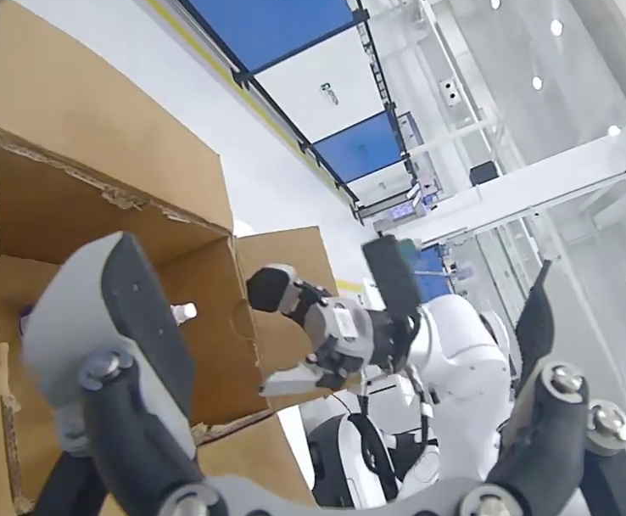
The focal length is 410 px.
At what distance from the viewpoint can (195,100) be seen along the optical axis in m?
2.49

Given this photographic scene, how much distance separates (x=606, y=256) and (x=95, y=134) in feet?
23.11

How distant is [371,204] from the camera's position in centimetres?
608.8

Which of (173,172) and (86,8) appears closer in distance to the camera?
(173,172)

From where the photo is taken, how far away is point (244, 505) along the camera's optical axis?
0.205ft

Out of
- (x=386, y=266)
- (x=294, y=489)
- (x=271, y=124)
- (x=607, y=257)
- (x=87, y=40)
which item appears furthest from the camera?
(x=607, y=257)

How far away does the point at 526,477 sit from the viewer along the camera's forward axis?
6.1 cm

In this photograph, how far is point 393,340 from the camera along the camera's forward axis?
0.40 metres

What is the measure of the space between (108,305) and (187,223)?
0.39 m

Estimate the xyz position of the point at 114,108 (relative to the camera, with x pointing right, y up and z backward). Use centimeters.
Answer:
(-18.5, 13.9, -38.0)

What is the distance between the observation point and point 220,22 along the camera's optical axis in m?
2.73

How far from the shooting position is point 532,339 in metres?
0.10

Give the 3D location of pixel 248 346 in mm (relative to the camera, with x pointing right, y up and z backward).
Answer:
(-78, -107, -500)

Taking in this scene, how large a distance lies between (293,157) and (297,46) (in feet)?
3.86

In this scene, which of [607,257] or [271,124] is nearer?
[271,124]

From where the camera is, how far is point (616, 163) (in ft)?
14.81

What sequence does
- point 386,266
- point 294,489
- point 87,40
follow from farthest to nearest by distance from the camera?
point 87,40 → point 294,489 → point 386,266

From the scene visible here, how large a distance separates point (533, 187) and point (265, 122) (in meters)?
3.85

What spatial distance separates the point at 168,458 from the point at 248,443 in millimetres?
365

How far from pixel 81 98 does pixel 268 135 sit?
133.88 inches

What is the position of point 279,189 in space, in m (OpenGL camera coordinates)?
(-0.278, 0.581, -3.454)

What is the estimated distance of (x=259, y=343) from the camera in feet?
1.65

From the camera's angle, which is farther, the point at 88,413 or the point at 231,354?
the point at 231,354
